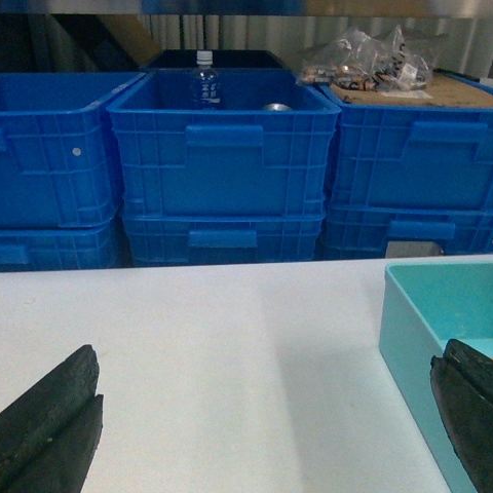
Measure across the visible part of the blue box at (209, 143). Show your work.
Actual size: about 28.8 cm
Edge pixels: (119, 143), (329, 143)
Size in the image = 329 - 119 = 210 px
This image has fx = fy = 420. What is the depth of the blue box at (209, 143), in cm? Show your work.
Distance from the camera = focal length * actual size / size in the image = 420 * 28.8 / 210 = 57.6 cm
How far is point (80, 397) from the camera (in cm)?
8.9
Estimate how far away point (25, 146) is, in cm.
51.7
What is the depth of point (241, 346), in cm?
45.9
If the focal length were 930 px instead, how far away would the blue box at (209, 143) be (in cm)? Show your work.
Distance from the camera = focal length * actual size / size in the image = 930 * 28.8 / 210 = 127.5 cm
